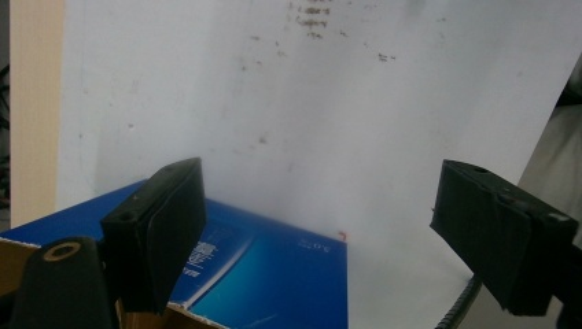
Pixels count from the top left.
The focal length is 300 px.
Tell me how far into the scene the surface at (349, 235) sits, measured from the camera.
about 32.6 cm
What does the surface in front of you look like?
It is a white surface with dark smudges and scuff marks on it.
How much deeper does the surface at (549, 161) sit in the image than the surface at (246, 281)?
about 17.1 cm
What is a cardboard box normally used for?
It is normally used for holding, storing or shipping things.
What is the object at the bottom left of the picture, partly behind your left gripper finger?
It is a blue printed cardboard box with brown cardboard showing at its edge.
